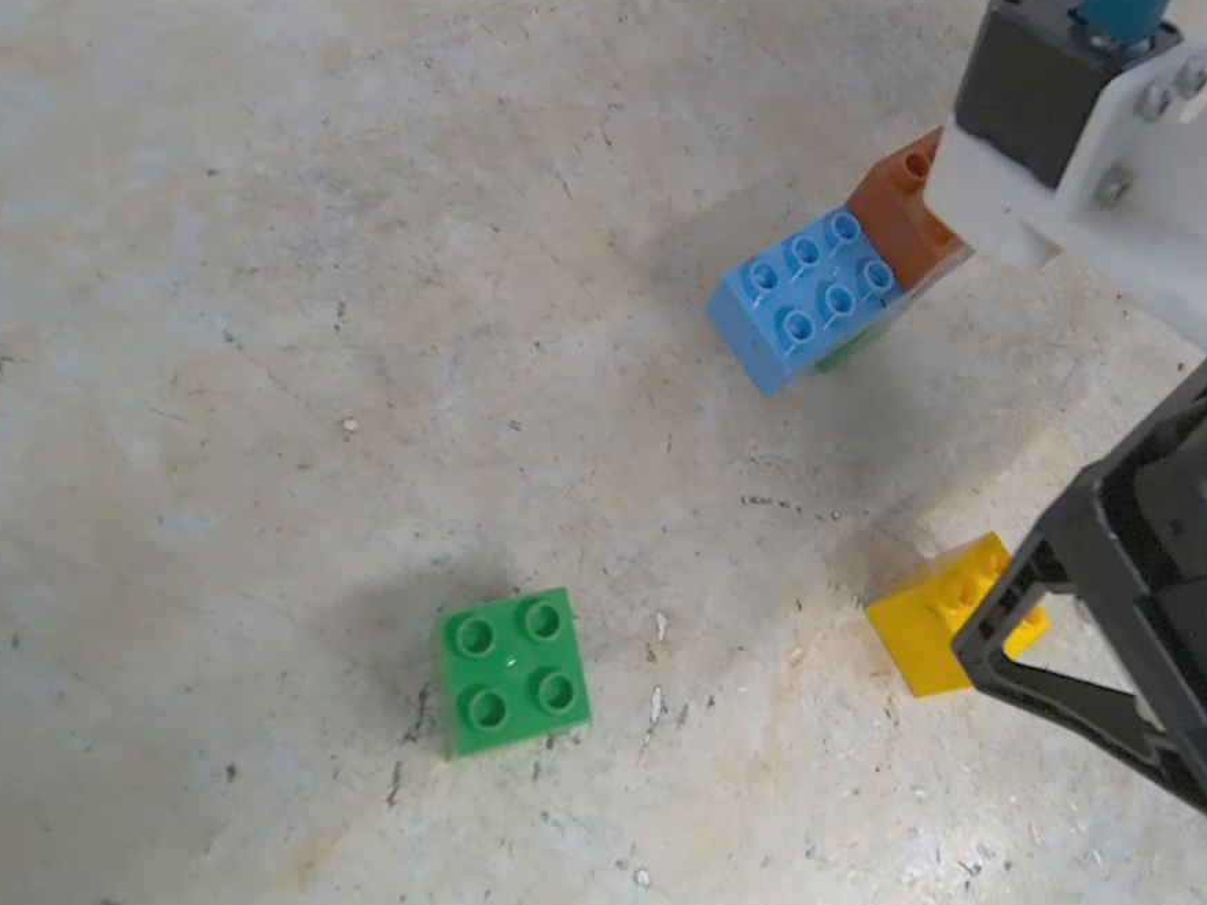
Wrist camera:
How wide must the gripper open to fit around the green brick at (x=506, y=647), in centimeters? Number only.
3.1
